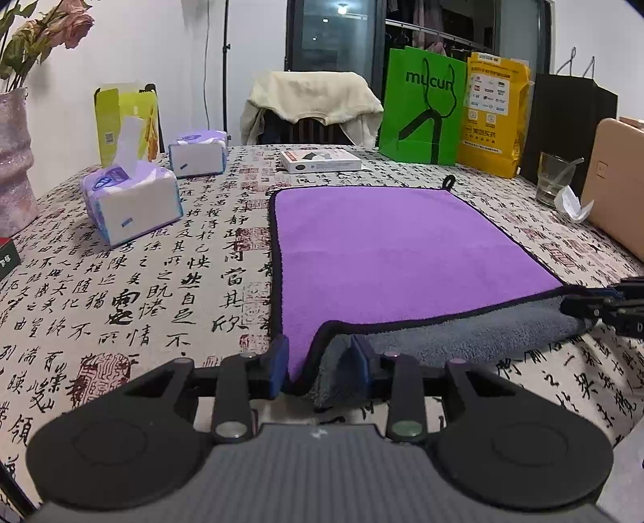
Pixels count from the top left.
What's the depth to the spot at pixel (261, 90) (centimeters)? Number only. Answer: 119.0
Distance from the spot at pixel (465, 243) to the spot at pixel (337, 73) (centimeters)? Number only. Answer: 133.5
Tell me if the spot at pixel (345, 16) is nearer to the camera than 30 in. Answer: No.
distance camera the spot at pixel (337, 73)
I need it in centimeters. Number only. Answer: 125.6
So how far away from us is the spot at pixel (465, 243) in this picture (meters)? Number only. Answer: 0.303
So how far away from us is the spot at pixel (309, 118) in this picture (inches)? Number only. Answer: 51.7
